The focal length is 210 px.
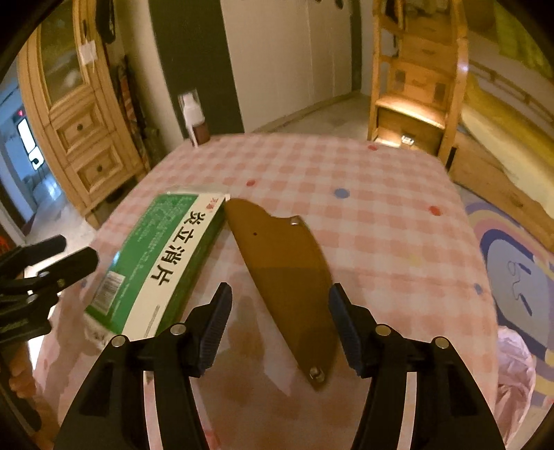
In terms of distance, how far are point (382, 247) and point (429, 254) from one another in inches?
1.71

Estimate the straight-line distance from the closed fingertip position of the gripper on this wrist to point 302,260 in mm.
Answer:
28

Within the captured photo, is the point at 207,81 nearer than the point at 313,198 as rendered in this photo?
No

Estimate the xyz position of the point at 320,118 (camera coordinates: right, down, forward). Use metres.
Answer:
(0.307, -0.898, 1.438)

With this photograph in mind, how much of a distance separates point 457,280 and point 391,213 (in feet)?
0.283

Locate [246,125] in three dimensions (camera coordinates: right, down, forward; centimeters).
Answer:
(-19.9, -66.4, 114.7)

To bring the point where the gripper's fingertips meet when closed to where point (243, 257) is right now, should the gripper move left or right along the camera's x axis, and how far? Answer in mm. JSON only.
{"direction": "left", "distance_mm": 27}

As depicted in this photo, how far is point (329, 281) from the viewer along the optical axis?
134 millimetres

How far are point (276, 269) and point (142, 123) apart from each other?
1381 millimetres

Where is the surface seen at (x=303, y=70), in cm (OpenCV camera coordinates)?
(17.3, -121.7, 121.2)

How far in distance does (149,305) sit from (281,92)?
1.485m

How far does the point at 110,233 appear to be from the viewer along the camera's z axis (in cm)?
19.9

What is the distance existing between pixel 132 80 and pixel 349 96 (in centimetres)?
203.1

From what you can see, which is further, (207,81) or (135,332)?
(207,81)

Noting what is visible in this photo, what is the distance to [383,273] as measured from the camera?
0.452 ft

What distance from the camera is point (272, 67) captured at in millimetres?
1020

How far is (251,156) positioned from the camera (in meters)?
0.262

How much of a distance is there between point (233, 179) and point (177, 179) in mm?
85

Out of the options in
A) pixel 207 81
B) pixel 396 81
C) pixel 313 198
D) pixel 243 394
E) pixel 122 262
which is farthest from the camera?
pixel 396 81

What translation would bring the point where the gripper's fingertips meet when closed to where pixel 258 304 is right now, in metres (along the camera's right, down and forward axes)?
(-0.015, 0.008, 0.004)

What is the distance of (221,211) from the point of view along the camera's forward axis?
0.171m

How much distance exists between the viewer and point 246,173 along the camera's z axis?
236mm

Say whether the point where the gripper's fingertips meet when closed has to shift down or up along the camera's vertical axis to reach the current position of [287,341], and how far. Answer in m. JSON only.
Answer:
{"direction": "down", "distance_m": 0.024}

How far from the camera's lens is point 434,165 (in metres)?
0.229

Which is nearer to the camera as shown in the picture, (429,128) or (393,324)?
(393,324)

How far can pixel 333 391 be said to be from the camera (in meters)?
0.093

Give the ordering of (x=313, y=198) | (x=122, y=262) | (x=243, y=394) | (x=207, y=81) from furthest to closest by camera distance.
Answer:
(x=207, y=81)
(x=313, y=198)
(x=122, y=262)
(x=243, y=394)
